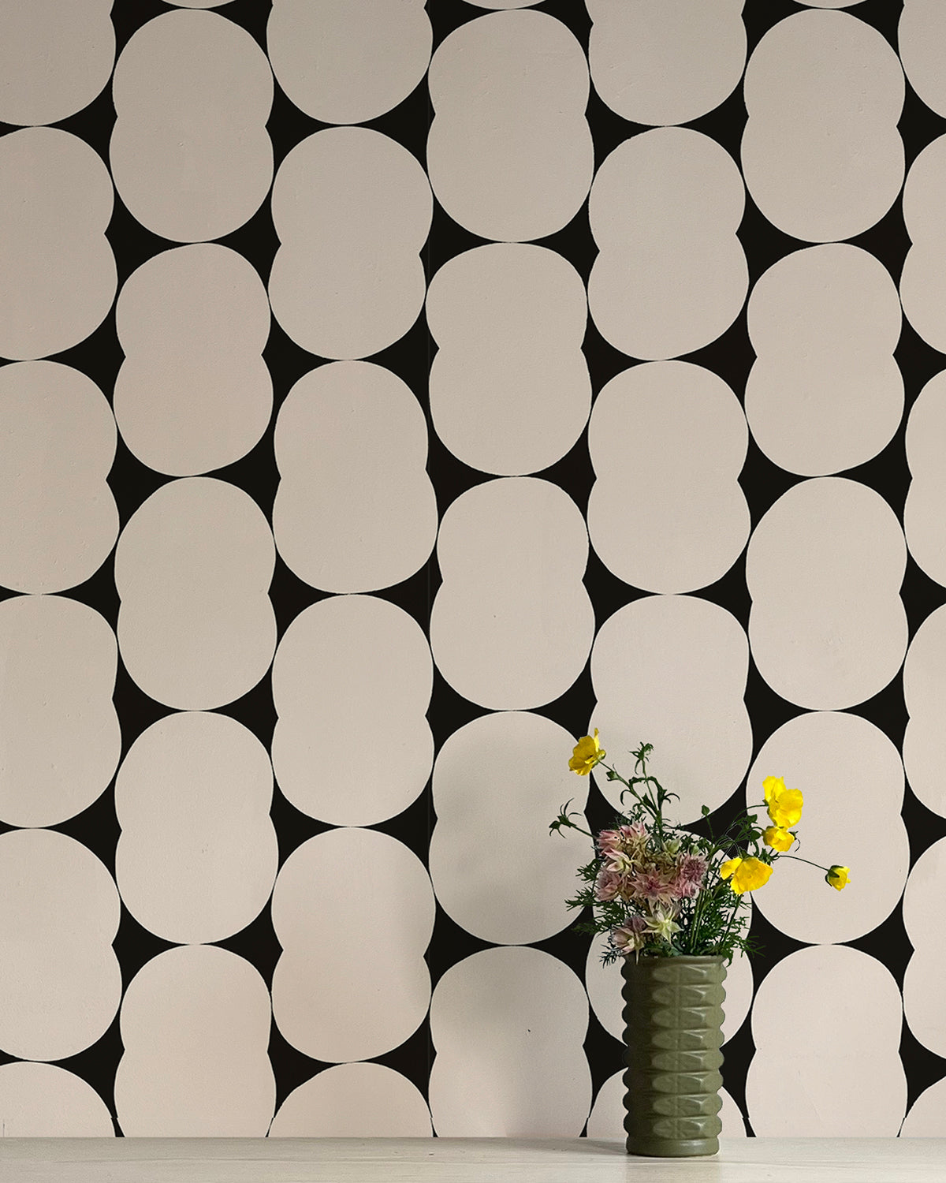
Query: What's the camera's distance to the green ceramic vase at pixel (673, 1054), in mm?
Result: 1783 mm
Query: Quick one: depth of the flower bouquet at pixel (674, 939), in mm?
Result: 1813 mm
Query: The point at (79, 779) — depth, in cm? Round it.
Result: 197 cm
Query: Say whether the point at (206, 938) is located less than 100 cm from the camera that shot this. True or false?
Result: false
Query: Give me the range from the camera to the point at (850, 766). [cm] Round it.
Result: 196 cm
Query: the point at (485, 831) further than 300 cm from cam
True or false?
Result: false
